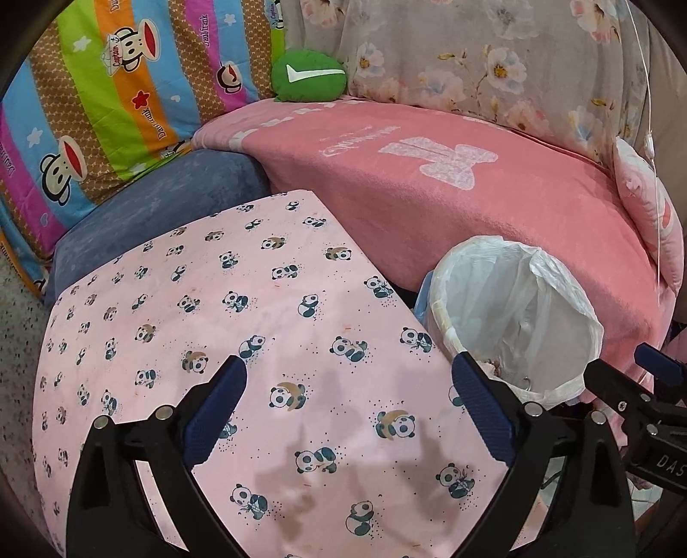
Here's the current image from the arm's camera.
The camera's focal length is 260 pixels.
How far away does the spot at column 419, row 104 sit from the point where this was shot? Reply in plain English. 88.4 centimetres, roughly.
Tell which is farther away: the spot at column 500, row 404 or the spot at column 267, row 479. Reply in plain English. The farther one is the spot at column 267, row 479.
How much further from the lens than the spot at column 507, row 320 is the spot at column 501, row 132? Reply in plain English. Approximately 26.3 centimetres.
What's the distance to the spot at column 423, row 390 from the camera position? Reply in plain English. About 22.2 centimetres from the camera.
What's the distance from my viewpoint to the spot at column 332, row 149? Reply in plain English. I'd say 51.0 centimetres.
